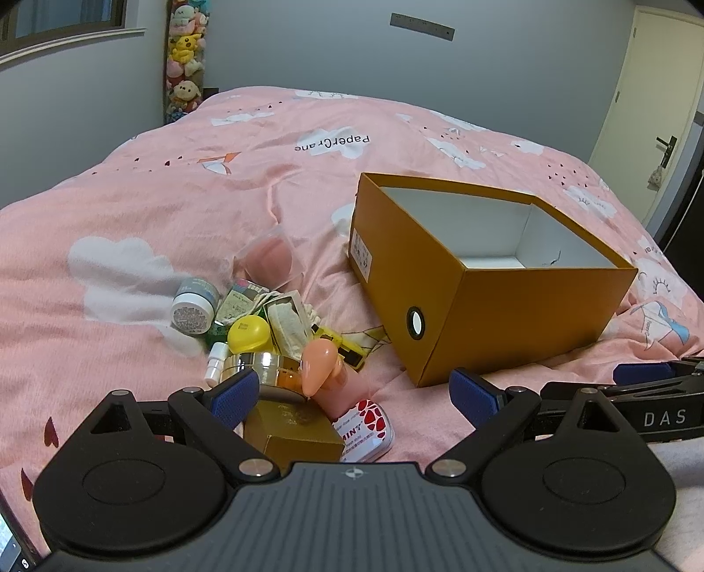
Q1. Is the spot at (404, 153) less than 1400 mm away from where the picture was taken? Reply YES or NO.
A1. YES

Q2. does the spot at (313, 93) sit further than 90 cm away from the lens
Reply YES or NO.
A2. YES

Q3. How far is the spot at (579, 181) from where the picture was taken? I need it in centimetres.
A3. 94.6 cm

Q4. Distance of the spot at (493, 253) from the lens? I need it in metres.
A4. 0.491 m

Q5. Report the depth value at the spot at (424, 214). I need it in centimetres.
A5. 41.4 cm

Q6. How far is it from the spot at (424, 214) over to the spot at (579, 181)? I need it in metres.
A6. 0.961 m

